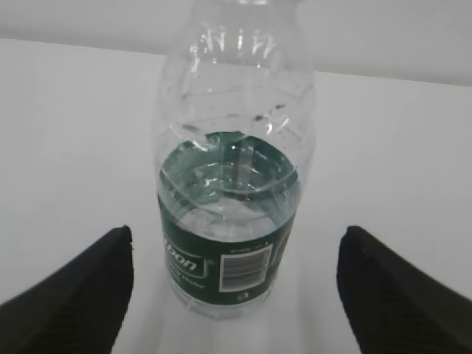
(1) Wrist camera view: which way, up or down, to aim the gripper at the bottle @ column 246, row 40?
Solution: Up.
(2) My fingers vs the bottle @ column 246, row 40: how far apart, left to right? Roughly is fine.
Solution: Right 2 cm.
(3) What advance is still needed to bring the fingertips level with the bottle @ column 246, row 40? Roughly is fine.
Solution: 28 cm.
